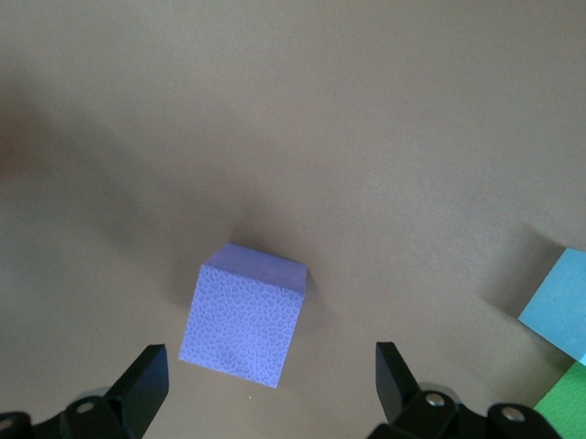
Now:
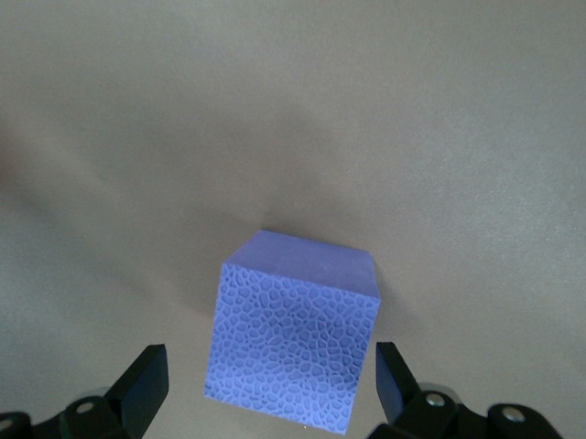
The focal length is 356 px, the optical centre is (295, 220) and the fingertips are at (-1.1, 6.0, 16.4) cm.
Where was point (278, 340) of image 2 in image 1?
[235, 320]
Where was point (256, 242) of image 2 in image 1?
[225, 252]
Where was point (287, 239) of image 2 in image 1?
[247, 251]
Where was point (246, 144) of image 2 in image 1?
[222, 180]
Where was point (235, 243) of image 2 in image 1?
[208, 251]
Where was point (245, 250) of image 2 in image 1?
[217, 256]
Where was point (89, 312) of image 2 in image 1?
[85, 300]
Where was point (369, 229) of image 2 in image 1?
[307, 248]
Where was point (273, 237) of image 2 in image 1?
[237, 249]
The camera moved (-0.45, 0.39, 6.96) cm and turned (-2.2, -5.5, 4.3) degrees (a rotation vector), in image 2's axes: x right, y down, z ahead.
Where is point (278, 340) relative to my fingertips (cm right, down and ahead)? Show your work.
Same point in image 1: (235, 320)
Lens distortion: small
With the camera's turn undone = (235, 320) rotated by (2.2, 5.5, -4.3) degrees = (277, 307)
Disparity in y = 307 - 340 = -33 px
Pixels from centre = 307 - 220 = 87 px
Depth = (focal length * move down - pixels from centre * move ahead) / disparity = (356 * 0.39 - 87 * 6.96) / (-33) = (138.84 - 605.52) / (-33) = -466.68 / (-33) = 14.1 cm
Right of the camera = (x - centre x) * depth / focal length = (278 - 295) * 14.1 / 356 = -0.7 cm
Down from the camera = (y - centre y) * depth / focal length = (340 - 220) * 14.1 / 356 = 4.8 cm
From the fingertips = (right, down, depth) - fingertips = (-0.7, 4.8, 14.1) - (-1.1, 6.0, 16.4) = (0.4, -1.2, -2.3) cm
Between the fingers? maybe
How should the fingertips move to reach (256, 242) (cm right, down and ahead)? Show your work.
Same point in image 1: (225, 252)
Lens distortion: small
With the camera's turn undone = (225, 252) rotated by (2.2, 5.5, -4.3) degrees = (262, 242)
Disparity in x = 262 - 256 = 6 px, too small to triangulate
Depth ≈ 16.6 cm
Right of the camera = (x - centre x) * depth / focal length = (256 - 295) * 16.6 / 356 = -1.8 cm
Down from the camera = (y - centre y) * depth / focal length = (242 - 220) * 16.6 / 356 = 1.0 cm
From the fingertips = (right, down, depth) - fingertips = (-1.8, 1.0, 16.6) - (-1.1, 6.0, 16.4) = (-0.7, -5.0, 0.2) cm
Between the fingers? no
